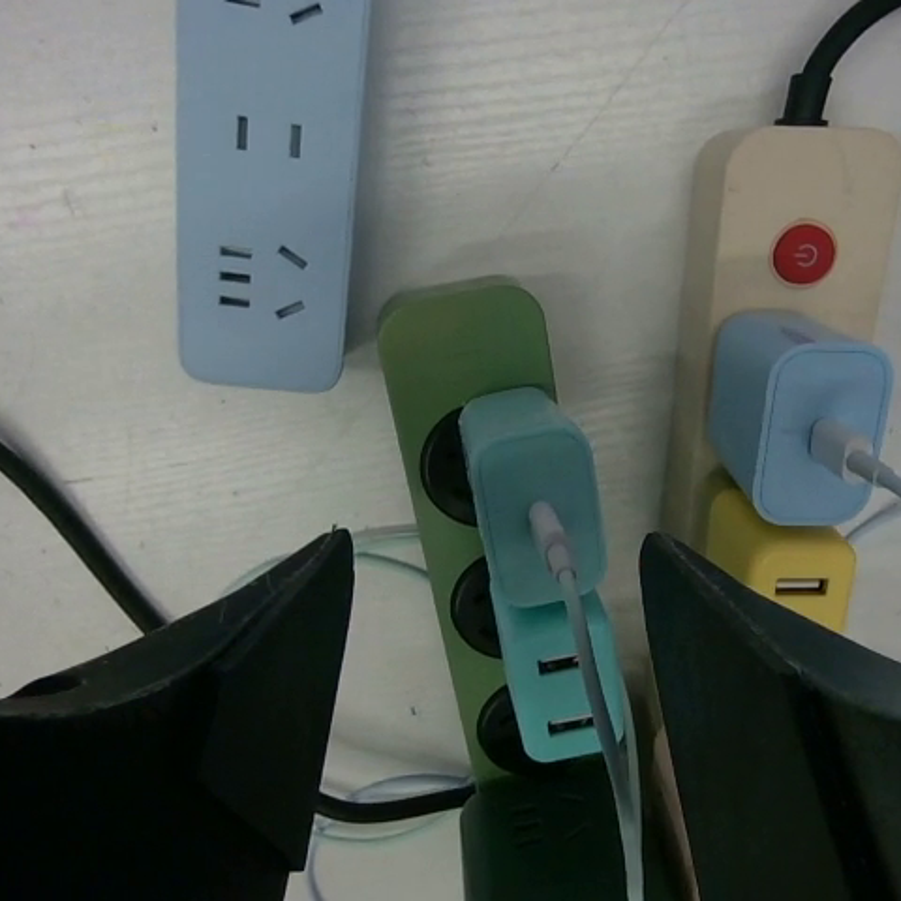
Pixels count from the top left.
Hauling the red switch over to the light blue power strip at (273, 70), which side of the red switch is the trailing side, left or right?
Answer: right
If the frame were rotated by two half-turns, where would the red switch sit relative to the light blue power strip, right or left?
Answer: right
